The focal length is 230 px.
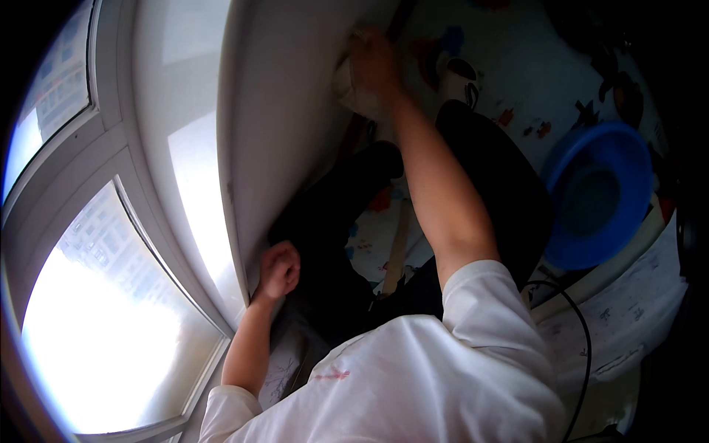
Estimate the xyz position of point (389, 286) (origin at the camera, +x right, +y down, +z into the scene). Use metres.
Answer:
(0.103, 0.162, 0.579)

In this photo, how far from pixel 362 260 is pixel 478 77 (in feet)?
3.07

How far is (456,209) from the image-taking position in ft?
0.77

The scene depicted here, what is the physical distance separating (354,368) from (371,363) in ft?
0.06

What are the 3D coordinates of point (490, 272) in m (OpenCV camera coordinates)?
(0.137, 0.046, 0.187)

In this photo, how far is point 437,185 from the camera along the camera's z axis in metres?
0.24

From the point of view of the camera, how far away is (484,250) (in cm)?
21.4

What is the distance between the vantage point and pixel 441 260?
0.25 meters

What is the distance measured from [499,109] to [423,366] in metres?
0.67

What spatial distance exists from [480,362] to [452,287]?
0.281 feet

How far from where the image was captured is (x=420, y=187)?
0.876ft

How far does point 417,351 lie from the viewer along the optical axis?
18.4 cm

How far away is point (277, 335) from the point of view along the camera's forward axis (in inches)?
44.09

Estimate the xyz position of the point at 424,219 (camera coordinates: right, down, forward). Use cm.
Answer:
(9.4, -0.7, 27.5)

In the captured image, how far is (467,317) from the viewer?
16.9cm

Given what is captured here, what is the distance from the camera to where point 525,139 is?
49.9cm

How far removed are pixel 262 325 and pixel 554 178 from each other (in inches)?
29.04
